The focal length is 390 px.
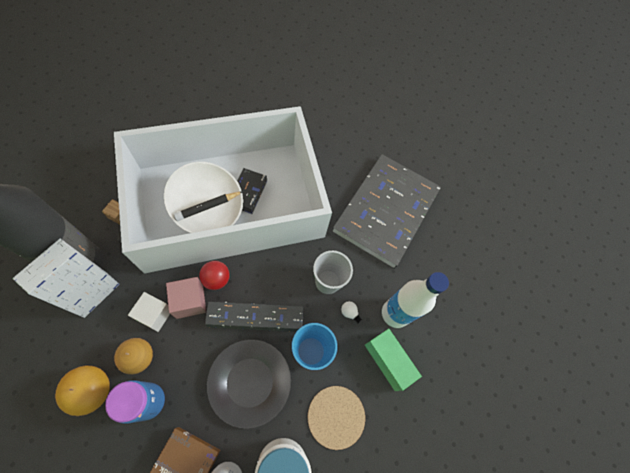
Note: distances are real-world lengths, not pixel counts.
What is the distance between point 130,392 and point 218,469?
0.180 meters

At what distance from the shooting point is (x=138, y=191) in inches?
31.94

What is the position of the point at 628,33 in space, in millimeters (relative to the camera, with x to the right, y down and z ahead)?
(983, -637, 1211)

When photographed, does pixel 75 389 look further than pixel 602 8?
No

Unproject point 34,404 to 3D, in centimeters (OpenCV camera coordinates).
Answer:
(-49.1, 29.3, 67.4)

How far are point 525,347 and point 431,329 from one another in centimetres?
19.7

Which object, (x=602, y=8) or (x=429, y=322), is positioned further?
(x=602, y=8)

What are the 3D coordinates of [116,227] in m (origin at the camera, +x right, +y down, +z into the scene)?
(-0.420, -0.019, 0.813)

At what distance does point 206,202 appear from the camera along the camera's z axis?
757mm

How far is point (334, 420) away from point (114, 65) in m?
0.982

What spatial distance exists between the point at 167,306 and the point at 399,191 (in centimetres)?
54.8

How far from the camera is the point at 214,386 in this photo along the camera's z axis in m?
0.698

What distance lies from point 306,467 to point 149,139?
66.7 cm

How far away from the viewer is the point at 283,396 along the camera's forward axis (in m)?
0.700

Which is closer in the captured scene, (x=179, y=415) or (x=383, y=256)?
(x=179, y=415)

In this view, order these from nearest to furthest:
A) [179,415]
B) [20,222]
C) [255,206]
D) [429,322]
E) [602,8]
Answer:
[20,222], [179,415], [429,322], [255,206], [602,8]

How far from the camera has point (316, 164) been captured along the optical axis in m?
0.777

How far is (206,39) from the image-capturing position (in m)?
1.043

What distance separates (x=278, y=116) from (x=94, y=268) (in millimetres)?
462

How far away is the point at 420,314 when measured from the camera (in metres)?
0.665

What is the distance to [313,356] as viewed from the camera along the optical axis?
0.743 m

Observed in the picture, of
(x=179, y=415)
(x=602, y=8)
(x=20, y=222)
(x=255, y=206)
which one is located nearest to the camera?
(x=20, y=222)

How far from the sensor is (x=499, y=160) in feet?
3.189
